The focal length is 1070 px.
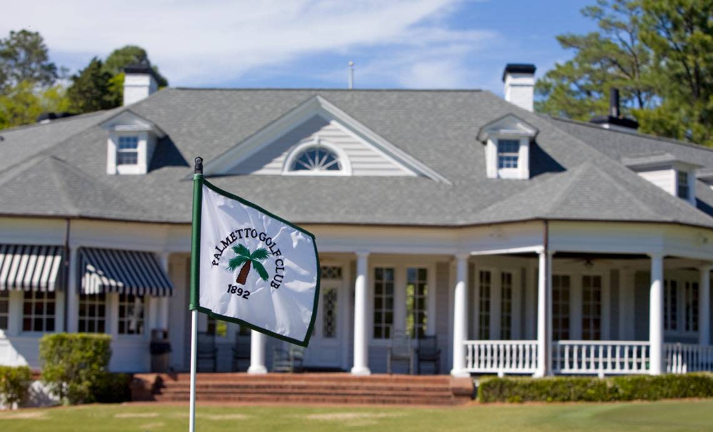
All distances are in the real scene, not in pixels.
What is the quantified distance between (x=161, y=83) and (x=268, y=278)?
2412 inches

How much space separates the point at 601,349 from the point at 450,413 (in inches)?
195

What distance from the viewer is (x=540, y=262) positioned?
82.3 ft

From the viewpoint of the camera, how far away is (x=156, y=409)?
22.2 metres

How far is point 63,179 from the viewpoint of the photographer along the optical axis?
26.5m

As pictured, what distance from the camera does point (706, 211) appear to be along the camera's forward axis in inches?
1147

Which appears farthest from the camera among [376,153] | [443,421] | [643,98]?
[643,98]

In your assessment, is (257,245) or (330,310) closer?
(257,245)

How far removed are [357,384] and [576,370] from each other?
201 inches

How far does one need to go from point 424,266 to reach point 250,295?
676 inches

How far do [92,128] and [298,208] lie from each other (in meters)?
7.74

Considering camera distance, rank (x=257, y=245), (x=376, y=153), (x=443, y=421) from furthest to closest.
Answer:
(x=376, y=153)
(x=443, y=421)
(x=257, y=245)

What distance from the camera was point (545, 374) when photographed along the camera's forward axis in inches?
957

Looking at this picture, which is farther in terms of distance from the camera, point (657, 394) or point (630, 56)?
point (630, 56)

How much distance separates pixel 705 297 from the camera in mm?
26156

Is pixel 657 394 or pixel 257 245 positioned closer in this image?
pixel 257 245

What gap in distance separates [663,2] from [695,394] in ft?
85.9

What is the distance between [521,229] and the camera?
994 inches

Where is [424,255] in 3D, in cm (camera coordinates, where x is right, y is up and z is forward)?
(179, -104, 2800)

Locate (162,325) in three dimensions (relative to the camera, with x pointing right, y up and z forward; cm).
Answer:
(-475, -267, 2627)

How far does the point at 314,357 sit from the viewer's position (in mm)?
27969

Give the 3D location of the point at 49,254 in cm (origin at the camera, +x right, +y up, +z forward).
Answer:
(-711, -89, 2483)

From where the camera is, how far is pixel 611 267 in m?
29.2
